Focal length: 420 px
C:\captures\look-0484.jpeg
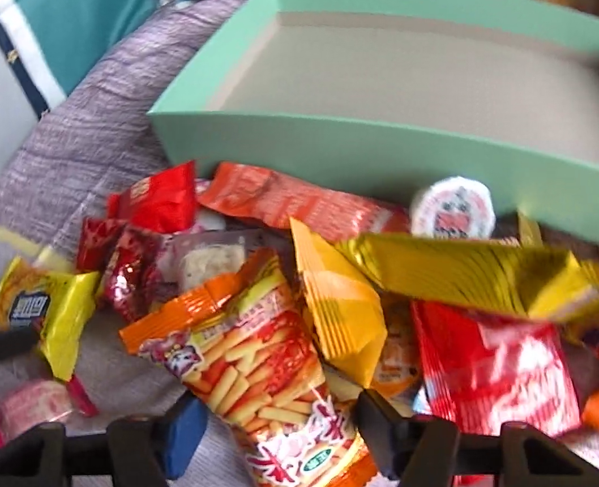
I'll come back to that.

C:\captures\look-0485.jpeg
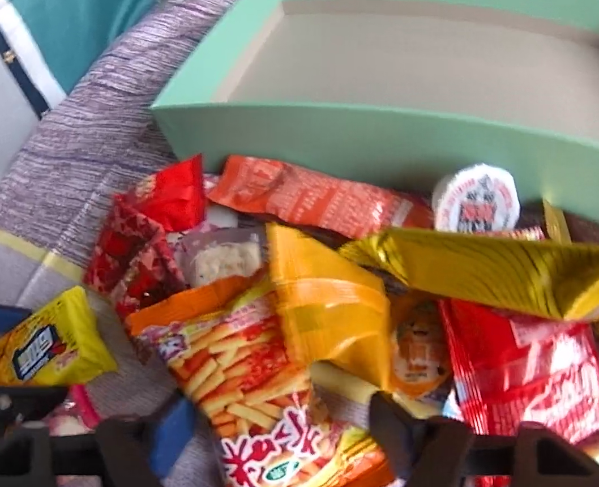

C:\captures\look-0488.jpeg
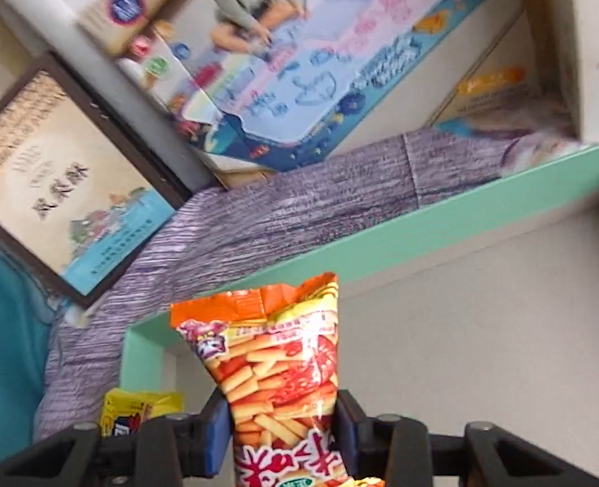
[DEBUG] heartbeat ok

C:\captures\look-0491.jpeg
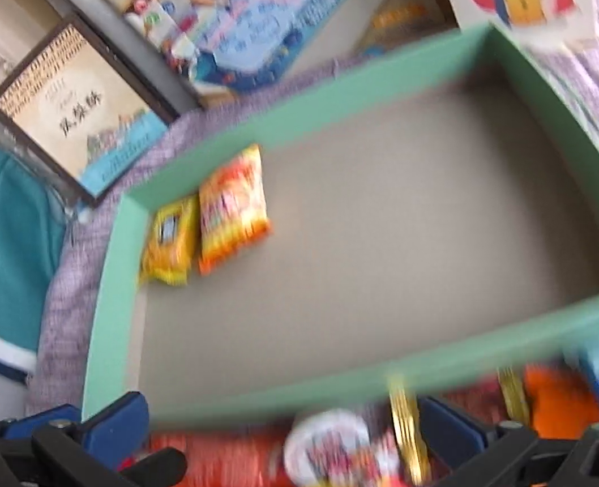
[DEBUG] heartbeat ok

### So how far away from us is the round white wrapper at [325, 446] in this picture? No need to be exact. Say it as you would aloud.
twenty-one centimetres

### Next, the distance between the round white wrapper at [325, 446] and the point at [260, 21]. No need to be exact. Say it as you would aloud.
forty-one centimetres

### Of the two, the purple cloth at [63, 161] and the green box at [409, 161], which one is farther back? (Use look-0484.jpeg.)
the purple cloth

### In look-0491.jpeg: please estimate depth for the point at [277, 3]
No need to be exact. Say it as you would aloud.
thirty-nine centimetres

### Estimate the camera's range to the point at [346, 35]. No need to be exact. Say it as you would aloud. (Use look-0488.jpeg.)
twenty-eight centimetres

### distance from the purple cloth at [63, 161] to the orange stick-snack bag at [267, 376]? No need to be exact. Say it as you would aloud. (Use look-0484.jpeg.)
thirty-one centimetres

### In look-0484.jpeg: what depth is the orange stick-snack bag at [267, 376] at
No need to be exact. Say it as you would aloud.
thirteen centimetres

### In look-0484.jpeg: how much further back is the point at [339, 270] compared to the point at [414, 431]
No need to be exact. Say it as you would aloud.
six centimetres

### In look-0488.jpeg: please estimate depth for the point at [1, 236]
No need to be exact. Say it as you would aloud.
thirty-five centimetres

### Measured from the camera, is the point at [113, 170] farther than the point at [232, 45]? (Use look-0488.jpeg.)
yep

